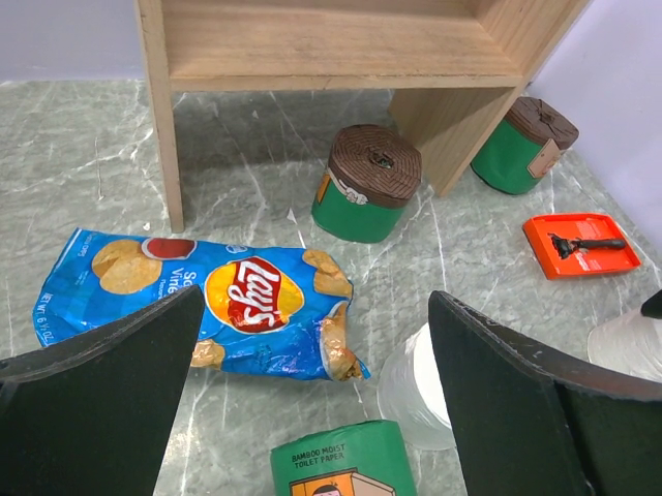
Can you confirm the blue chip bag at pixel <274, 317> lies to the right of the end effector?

no

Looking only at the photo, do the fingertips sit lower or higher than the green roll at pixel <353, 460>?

In the photo, the fingertips appear higher than the green roll at pixel <353, 460>.

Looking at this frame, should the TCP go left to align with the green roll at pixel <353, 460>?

no

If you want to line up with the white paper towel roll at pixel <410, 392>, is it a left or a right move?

Should be right.

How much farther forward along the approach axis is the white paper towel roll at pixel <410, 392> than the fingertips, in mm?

52 millimetres.

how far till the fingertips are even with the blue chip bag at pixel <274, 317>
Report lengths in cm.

Approx. 11.0 centimetres.

